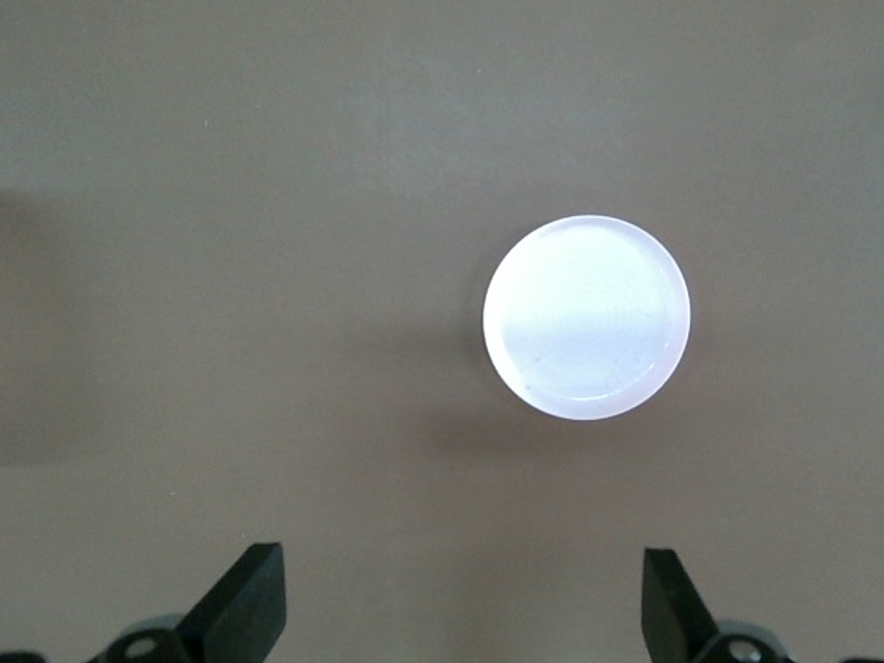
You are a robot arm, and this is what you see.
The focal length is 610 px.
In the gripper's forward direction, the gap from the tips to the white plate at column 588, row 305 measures 40 centimeters.
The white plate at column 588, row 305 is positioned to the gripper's right.
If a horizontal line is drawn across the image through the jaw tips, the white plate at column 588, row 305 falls above it.
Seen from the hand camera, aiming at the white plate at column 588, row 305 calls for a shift up.
